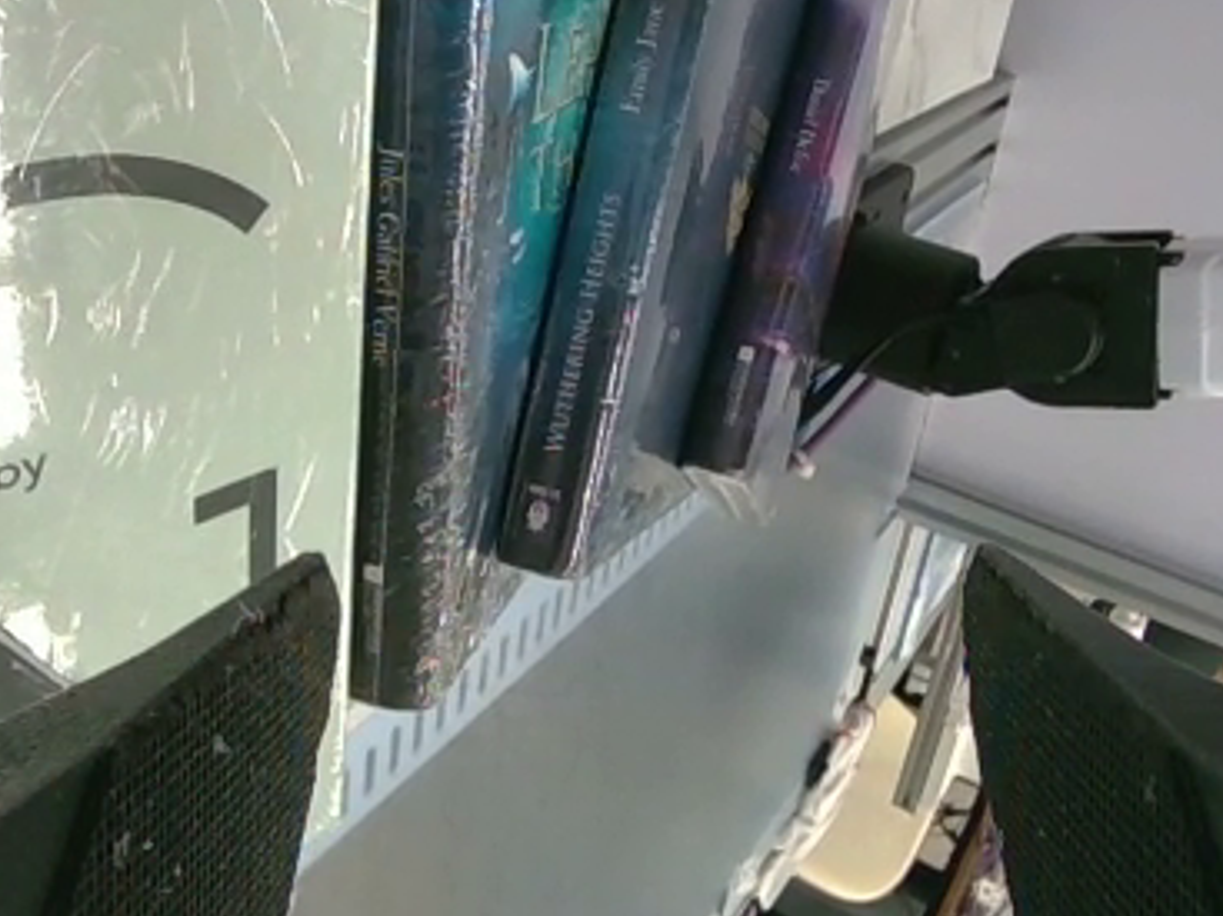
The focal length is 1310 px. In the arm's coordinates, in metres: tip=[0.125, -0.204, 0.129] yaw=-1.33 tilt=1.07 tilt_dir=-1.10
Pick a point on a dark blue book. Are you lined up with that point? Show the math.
Dark blue book: pixel (574, 431)
Where the gripper would land if it went straight down: (94, 335)
Gap right in the picture ≈ 0.082 m
Gap up in the picture ≈ -0.069 m
Picture right, in the arm's axes = (cos(yaw), sin(yaw)) = (cos(-1.33), sin(-1.33)) = (0.238, -0.971)
Picture up, in the arm's axes = (-sin(yaw), cos(yaw)) = (0.971, 0.238)
Move = gap right * picture right + gap up * picture up = 0.082 * (0.238, -0.971) + (-0.069) * (0.971, 0.238) = (-0.047, -0.096) m
Target = tip + move = (0.125, -0.204) + (-0.047, -0.096) = (0.078, -0.300) m
Length of the move = sqrt((-0.047)^2 + (-0.096)^2) = 0.107 m
Lined up (within 0.02 m)? 0.107 >= 0.02, so no
